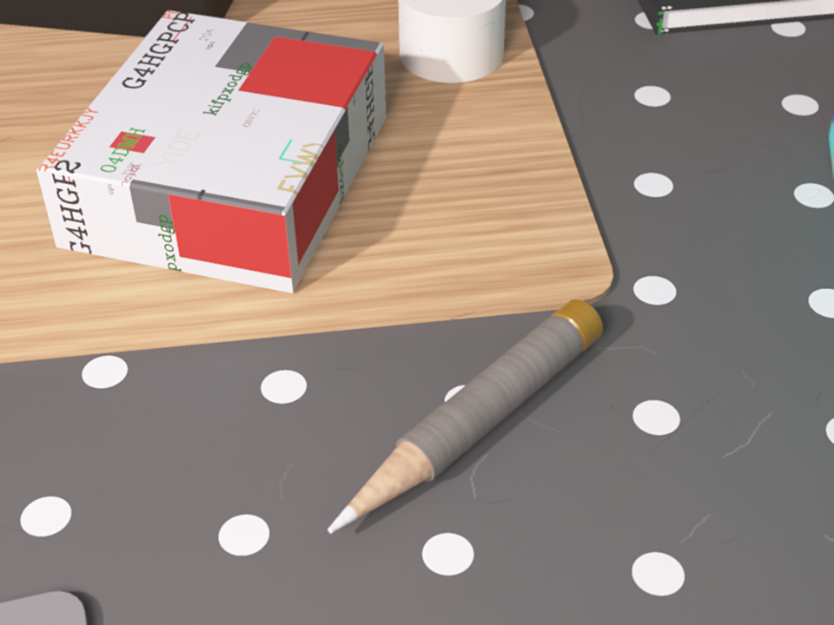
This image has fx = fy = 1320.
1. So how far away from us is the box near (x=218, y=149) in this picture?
approx. 14.1 inches
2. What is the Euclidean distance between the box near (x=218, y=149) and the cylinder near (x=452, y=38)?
approx. 3.9 inches
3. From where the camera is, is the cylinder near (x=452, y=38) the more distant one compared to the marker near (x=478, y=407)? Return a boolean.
true
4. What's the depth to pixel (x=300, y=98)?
approx. 14.8 inches
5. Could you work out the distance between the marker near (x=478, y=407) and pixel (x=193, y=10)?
approx. 7.8 inches
